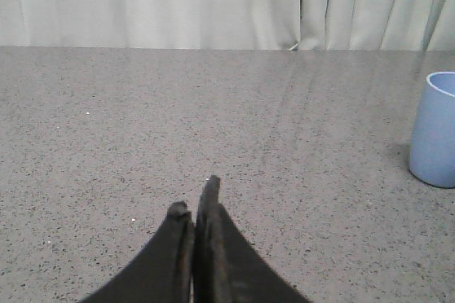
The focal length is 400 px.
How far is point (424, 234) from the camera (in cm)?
36.3
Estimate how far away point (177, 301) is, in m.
0.071
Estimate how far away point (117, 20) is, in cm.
75.6
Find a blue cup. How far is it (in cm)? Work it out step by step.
Position in the image: (435, 163)
Edges: (435, 72), (435, 185)
Size in the image = 185 - 72 = 113 px
Actual size ≈ 11.7 cm
Depth = focal length · actual size / size in the image = 400 · 11.7 / 113 = 41.4 cm
